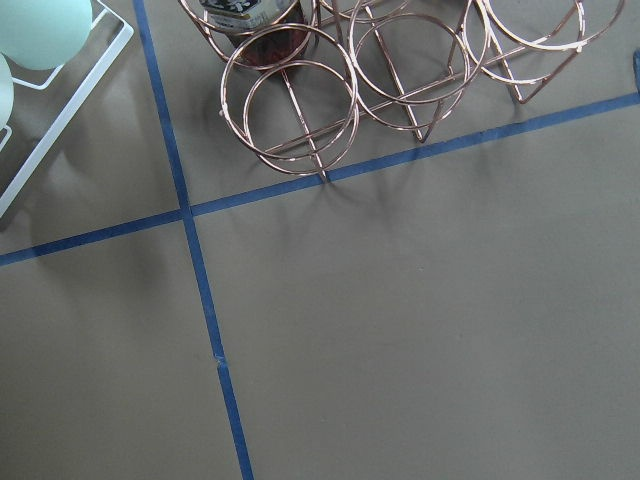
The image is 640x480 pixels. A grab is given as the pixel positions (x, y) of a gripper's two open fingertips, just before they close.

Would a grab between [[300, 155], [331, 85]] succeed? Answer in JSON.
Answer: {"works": false, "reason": "finger_hits_object"}

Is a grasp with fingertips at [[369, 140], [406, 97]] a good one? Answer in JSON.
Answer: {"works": false, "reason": "misses"}

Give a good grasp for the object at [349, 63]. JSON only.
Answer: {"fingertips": [[333, 90], [376, 80]]}

